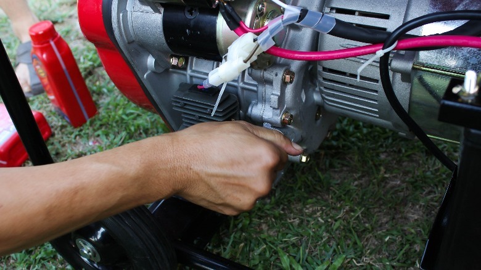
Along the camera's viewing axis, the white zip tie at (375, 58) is 764mm out.
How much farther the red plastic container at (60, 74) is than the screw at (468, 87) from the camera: 707mm.
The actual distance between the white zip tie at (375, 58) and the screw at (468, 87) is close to 144mm.
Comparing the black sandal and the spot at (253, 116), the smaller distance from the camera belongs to the spot at (253, 116).
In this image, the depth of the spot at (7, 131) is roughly 1307mm.
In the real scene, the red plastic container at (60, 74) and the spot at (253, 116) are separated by 529mm, point to point.
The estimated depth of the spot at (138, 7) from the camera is 960mm.
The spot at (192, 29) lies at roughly 903mm from the camera.
